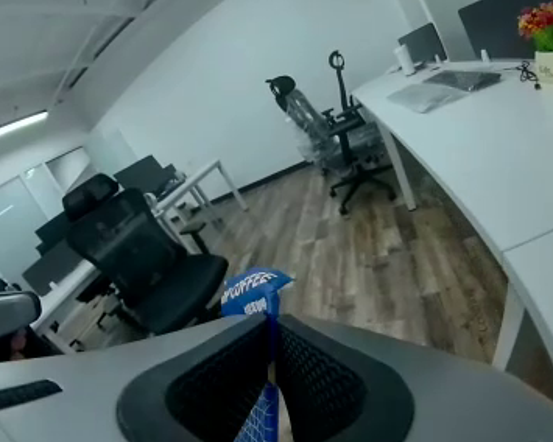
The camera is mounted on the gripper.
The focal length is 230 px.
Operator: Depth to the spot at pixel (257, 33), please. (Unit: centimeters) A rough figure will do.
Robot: 236 centimeters
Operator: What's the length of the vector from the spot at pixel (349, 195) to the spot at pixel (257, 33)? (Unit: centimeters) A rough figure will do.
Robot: 231 centimeters
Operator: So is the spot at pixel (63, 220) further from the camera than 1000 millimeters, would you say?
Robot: yes
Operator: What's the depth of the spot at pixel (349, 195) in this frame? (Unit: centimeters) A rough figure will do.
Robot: 179 centimeters
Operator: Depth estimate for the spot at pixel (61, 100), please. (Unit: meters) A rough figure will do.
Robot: 3.15 meters
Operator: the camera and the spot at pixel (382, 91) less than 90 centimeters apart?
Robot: no
